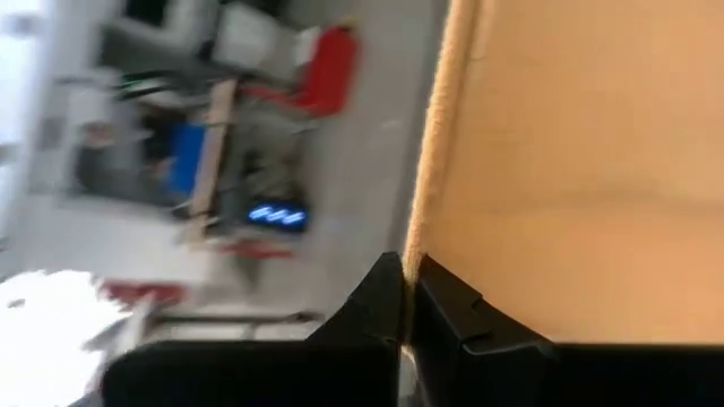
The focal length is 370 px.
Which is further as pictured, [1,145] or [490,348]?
[1,145]

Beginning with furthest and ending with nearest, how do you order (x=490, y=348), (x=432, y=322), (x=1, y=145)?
(x=1, y=145) → (x=432, y=322) → (x=490, y=348)

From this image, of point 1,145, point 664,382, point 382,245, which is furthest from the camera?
point 1,145

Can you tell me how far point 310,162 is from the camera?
3236 millimetres

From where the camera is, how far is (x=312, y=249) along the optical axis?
2.77 metres

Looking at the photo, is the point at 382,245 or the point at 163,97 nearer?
the point at 382,245

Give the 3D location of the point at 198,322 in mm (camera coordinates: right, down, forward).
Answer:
(-1076, 744, 2346)

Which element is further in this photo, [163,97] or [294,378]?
[163,97]

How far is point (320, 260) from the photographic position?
2.61m

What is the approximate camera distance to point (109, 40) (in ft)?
9.42

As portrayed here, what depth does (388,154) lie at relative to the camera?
2158 mm

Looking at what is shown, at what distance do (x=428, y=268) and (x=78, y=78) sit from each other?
377.8 centimetres

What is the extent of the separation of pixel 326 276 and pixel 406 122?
114.5 centimetres

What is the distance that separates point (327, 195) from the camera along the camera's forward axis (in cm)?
277.1

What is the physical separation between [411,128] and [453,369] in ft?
6.63

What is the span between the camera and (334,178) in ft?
8.98

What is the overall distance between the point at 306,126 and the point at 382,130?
142.8 cm

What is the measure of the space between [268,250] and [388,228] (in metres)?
1.69

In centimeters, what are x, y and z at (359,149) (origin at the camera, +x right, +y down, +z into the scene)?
(-4.3, -39.1, 248.9)

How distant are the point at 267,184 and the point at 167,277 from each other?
4.320ft

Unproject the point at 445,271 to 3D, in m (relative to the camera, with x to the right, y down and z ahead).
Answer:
(0.019, 0.016, 0.088)

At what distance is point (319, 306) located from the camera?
2459mm

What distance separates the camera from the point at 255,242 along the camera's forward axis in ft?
10.79
